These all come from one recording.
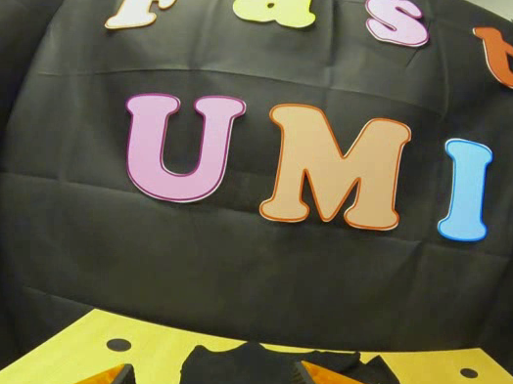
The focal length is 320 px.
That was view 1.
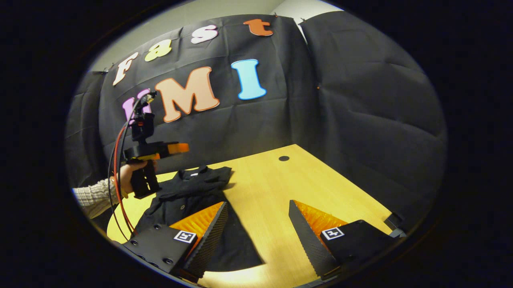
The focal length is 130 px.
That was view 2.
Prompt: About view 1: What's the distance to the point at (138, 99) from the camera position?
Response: 29.2 inches

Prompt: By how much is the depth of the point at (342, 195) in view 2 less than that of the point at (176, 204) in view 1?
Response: 16.2 inches

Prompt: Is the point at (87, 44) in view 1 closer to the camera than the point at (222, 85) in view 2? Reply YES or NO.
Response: NO

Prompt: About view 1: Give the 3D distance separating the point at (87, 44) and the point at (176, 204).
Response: 25.8 inches

